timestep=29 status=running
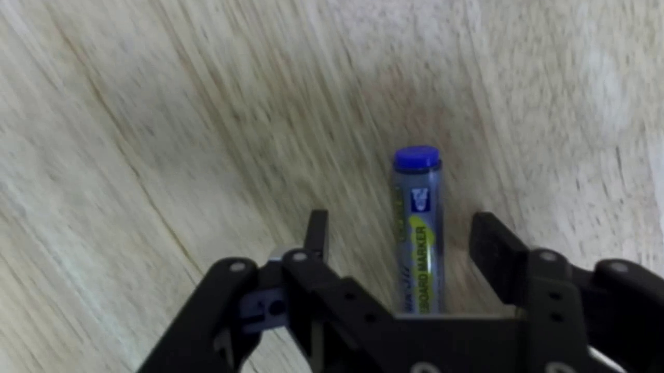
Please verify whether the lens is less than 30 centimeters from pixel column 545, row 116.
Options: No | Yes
Yes
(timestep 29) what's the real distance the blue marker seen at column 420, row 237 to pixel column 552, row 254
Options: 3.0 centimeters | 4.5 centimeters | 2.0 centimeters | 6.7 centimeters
4.5 centimeters
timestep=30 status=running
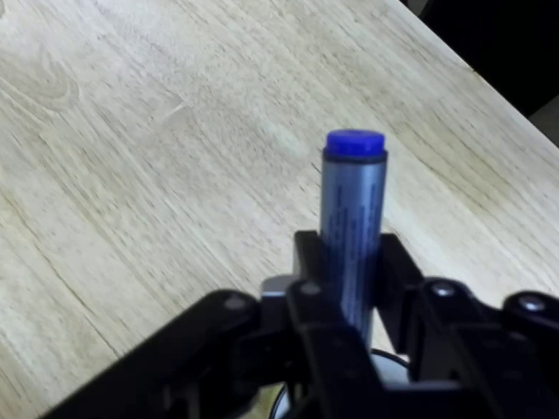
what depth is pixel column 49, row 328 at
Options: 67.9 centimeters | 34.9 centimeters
34.9 centimeters
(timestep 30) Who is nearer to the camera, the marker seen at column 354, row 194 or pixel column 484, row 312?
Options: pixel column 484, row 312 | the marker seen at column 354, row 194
pixel column 484, row 312
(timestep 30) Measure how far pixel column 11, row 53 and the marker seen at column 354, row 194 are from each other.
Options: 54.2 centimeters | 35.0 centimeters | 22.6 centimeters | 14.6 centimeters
35.0 centimeters
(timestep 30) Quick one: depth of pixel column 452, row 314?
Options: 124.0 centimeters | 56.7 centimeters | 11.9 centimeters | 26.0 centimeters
11.9 centimeters
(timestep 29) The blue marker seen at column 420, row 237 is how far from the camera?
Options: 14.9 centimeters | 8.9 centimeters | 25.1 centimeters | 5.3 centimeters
14.9 centimeters
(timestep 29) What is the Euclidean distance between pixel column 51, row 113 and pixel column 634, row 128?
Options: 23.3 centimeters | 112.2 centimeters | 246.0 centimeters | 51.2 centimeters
23.3 centimeters
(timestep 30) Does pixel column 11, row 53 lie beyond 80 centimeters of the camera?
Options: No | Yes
No
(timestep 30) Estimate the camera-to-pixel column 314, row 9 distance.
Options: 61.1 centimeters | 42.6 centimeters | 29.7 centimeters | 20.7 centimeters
42.6 centimeters
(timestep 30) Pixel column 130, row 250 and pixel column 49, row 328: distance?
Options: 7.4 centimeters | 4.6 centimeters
7.4 centimeters
